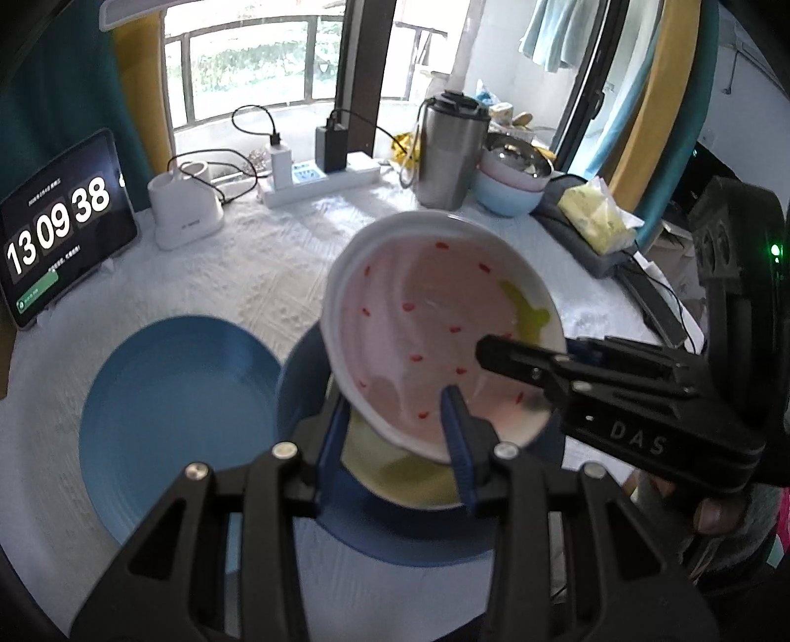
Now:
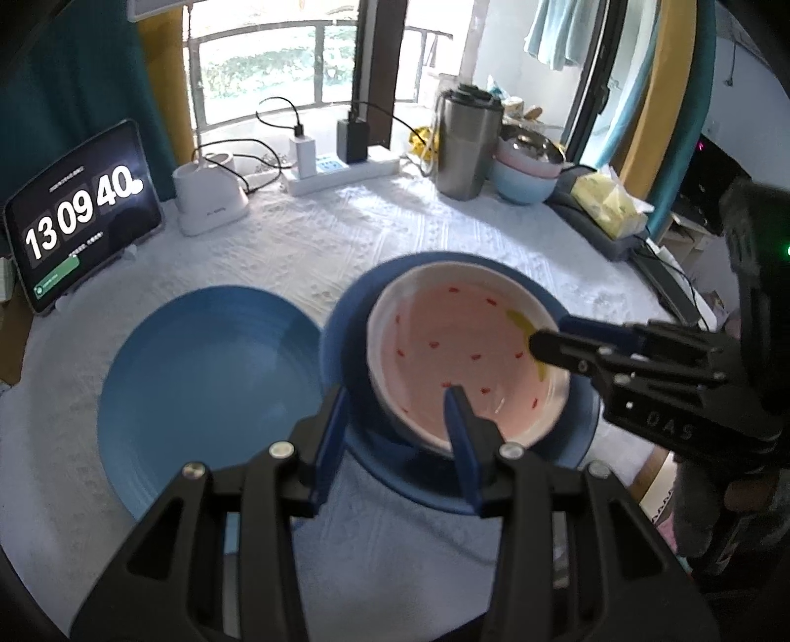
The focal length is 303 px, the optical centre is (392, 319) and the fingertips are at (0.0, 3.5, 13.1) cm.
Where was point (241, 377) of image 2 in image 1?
[211, 407]
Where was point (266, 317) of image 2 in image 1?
[233, 347]
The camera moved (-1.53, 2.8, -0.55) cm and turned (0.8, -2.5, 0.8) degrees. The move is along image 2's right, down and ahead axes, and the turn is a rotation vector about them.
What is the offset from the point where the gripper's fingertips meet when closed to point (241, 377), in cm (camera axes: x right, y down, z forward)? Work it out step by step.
Same point in image 1: (211, 407)
Lens distortion: too large to triangulate
Depth by eye: about 20.0 cm
Right of the camera: about -11.1 cm
Down from the camera: about 4.3 cm
From the fingertips = (right, down, depth) - fingertips = (-11.1, 4.3, 20.0) - (0.0, 3.5, 13.1) = (-11.1, 0.8, 6.9) cm
Would closing now pinch that exact spot? no
